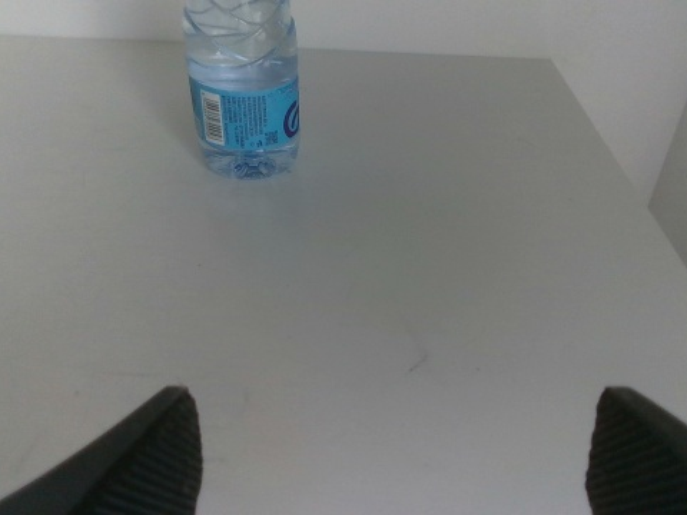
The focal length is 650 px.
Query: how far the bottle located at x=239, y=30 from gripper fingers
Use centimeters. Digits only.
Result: 30.4
